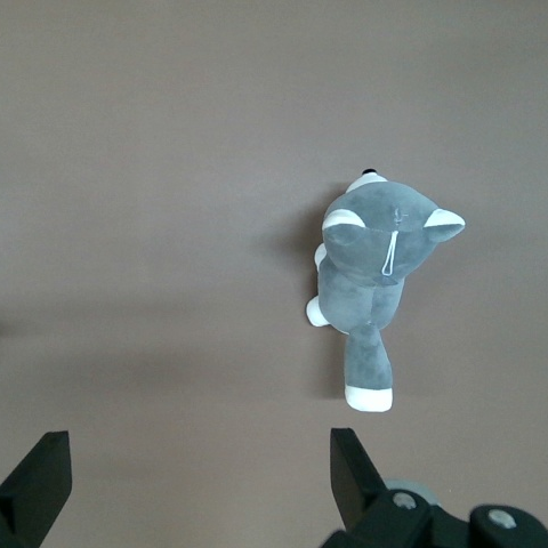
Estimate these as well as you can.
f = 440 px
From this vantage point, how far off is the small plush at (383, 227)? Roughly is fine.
about 43 cm

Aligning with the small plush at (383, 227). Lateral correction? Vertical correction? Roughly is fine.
16 cm right, then 8 cm up

